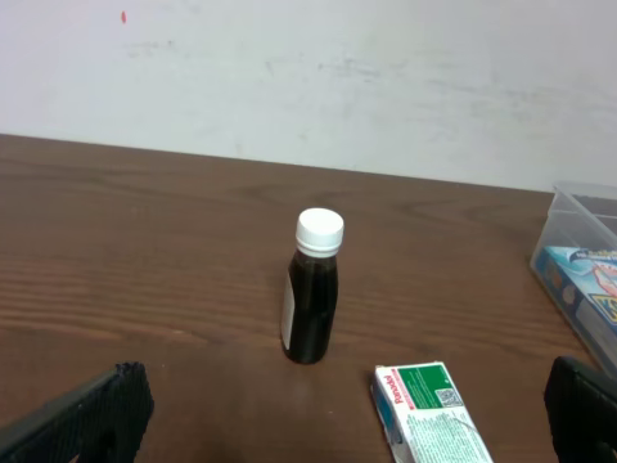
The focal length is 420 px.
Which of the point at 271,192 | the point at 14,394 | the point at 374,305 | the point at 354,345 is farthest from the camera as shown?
the point at 271,192

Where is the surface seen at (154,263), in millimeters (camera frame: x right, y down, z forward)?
(-141, 29, 396)

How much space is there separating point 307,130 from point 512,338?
38.3cm

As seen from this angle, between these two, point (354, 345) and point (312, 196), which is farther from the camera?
point (312, 196)

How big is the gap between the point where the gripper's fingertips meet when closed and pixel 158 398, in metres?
0.221

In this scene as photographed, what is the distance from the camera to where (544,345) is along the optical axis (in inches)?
13.84

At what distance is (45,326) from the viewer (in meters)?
0.319

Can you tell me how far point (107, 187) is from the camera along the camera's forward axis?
1.664ft

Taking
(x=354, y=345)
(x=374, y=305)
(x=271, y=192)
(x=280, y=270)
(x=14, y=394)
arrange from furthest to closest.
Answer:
(x=271, y=192), (x=280, y=270), (x=374, y=305), (x=354, y=345), (x=14, y=394)

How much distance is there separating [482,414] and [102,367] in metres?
0.267

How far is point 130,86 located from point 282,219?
28.3 centimetres

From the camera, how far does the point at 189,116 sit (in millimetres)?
587

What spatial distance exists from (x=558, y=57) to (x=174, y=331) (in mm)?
578

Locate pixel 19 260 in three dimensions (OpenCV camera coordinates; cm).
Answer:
(-25.2, 2.5, 38.1)

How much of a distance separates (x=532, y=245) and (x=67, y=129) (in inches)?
25.13

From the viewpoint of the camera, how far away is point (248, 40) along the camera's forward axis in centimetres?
53.5

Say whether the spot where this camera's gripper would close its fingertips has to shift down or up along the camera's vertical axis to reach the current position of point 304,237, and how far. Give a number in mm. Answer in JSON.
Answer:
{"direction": "up", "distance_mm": 30}

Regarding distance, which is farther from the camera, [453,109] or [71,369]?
[453,109]

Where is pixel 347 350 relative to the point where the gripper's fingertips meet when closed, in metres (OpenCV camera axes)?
(0.025, 0.060, 0.232)

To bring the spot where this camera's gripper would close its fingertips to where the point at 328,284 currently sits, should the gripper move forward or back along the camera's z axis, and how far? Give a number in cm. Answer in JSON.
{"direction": "forward", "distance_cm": 18.4}

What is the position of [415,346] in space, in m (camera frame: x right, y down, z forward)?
(0.088, 0.094, 0.336)

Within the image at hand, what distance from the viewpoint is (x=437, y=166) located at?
0.621 m

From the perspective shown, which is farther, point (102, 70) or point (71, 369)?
point (102, 70)

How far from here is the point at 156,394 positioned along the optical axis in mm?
279

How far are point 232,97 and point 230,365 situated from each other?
1.277 ft

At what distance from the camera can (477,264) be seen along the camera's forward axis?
44.8 centimetres

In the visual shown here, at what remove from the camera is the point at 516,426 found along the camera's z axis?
0.280 m
